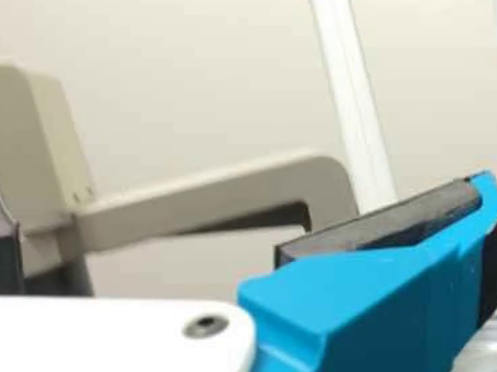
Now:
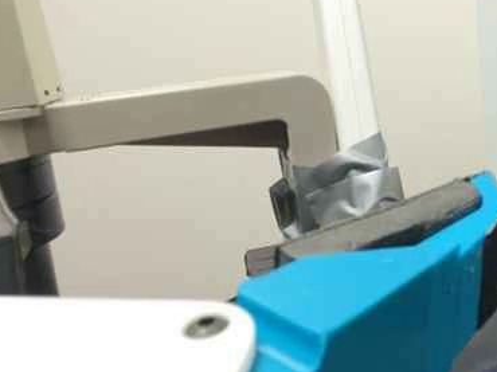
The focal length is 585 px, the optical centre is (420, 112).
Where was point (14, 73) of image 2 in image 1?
[42, 184]
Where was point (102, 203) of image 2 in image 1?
[156, 279]
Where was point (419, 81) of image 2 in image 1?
[454, 128]
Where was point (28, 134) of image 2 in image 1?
[61, 242]
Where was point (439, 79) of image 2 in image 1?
[475, 125]
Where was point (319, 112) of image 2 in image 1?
[337, 189]
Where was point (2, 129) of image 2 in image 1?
[35, 241]
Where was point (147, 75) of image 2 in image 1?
[190, 150]
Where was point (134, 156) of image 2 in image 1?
hidden
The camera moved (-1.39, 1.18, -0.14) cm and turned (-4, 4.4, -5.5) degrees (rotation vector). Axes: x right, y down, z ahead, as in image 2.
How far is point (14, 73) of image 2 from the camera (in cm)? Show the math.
Same point in image 1: (42, 184)
Lens distortion: too large to triangulate
Depth ~ 21.9 cm
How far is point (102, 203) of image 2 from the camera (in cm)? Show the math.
Same point in image 1: (156, 279)
Lens distortion: small
Without the rotation = (156, 279) rotated by (4, -4.4, 5.5) degrees = (91, 213)
Disparity in x = 91 - 102 = -11 px
Pixels from centre = 91 - 420 = -329 px
Depth = (focal length * move right - pixels from centre * move ahead) / disparity = (585 * (-1.39) - (-329) * (-0.14)) / (-11) = (-813.15 - 46.06) / (-11) = -859.21 / (-11) = 78.1 cm
